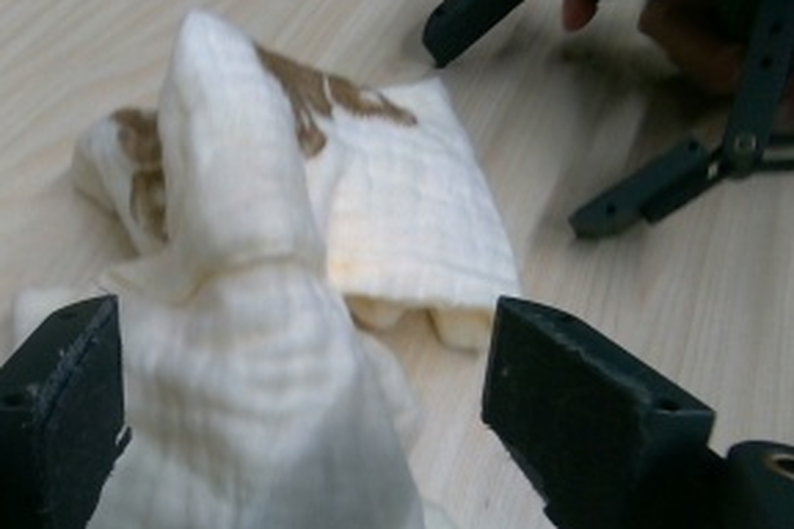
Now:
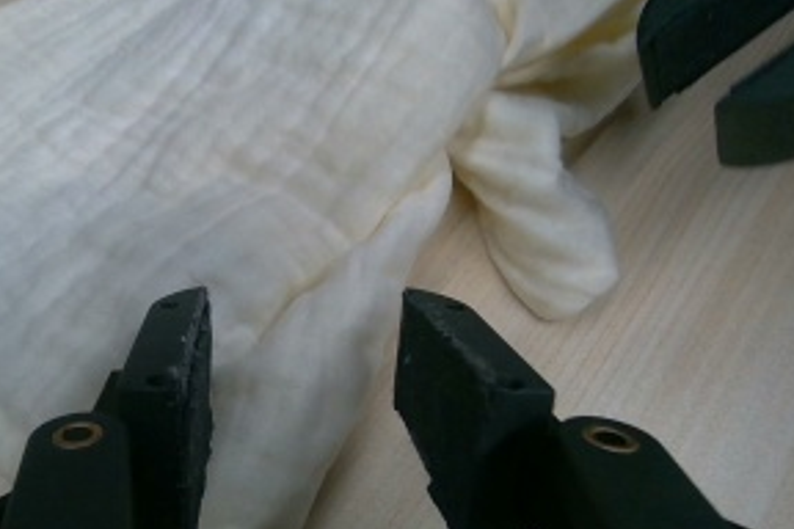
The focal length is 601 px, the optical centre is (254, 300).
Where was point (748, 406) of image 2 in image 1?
[442, 380]
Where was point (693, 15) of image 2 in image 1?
moved
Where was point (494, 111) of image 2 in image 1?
moved
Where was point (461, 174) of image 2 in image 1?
moved
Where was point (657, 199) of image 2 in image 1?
hidden
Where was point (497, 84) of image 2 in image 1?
moved
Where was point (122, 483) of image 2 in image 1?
on the gripper
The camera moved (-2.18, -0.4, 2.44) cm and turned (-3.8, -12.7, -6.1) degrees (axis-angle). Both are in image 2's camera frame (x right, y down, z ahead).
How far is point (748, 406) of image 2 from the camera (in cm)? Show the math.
Match in image 1: (442, 380)
Lens distortion: small
Without the rotation = (442, 380) rotated by (3.8, 12.7, 6.1) degrees = (591, 374)
Parallax in x = 591 - 748 = -157 px
Pixels from centre = 591 - 254 = 337 px
Depth = (focal length * move right - pixels from centre * move ahead) / parallax = (601 * (-2.18) - 337 * 2.44) / (-157) = (-1310.18 - 822.28) / (-157) = -2132.46 / (-157) = 13.6 cm
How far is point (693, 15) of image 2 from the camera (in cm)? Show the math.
Match in image 1: it moved, so can't triangulate
Depth by eye ≈ 10.7 cm
